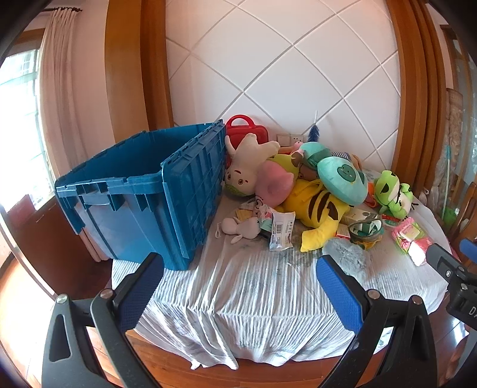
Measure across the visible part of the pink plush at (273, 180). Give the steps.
Actual span ≈ 11.7 cm
Opposite edges: (261, 198), (283, 167)
Apparent span = √((283 − 261)² + (198 − 167)²) = 38 px
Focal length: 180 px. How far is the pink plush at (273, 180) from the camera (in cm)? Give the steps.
Depth = focal length × actual span ÷ apparent span = 180 × 11.7 ÷ 38 = 55.4 cm
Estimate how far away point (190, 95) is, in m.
0.945
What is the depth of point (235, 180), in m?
0.680
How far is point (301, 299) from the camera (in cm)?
37.3
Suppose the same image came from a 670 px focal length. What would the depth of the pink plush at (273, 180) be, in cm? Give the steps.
Depth = focal length × actual span ÷ apparent span = 670 × 11.7 ÷ 38 = 206.3 cm
